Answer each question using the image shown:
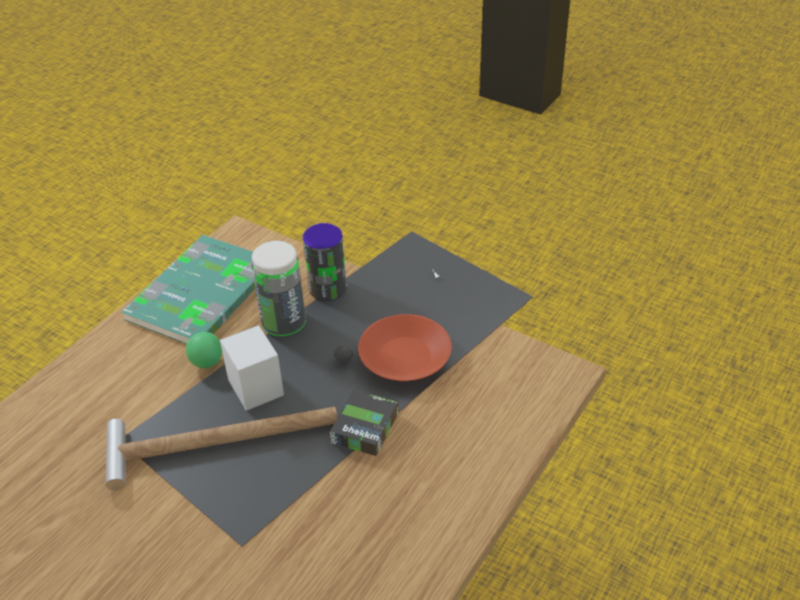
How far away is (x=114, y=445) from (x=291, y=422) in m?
0.253

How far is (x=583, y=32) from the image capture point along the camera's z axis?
365.4cm

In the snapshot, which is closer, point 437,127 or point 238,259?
point 238,259

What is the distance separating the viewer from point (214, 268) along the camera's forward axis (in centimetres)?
166.3

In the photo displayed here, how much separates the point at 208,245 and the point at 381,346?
40.2 cm

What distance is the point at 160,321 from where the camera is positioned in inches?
61.70

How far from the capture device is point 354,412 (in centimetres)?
139.7

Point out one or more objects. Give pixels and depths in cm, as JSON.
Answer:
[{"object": "box", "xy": [252, 367], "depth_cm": 139.2}, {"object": "hammer", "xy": [200, 439], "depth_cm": 137.3}]

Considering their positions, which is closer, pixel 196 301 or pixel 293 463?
pixel 293 463

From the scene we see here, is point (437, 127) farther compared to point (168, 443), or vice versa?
point (437, 127)

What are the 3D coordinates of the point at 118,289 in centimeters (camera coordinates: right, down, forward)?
(-77.1, -2.9, 261.7)

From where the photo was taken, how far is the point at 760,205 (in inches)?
111.29

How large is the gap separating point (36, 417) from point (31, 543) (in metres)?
0.229

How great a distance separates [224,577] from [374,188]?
1.847m

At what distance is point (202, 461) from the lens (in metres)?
1.372

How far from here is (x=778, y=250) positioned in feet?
8.768

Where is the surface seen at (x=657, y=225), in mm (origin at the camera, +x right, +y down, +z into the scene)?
(746, -216, 2768)

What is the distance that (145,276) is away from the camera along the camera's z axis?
265.5cm
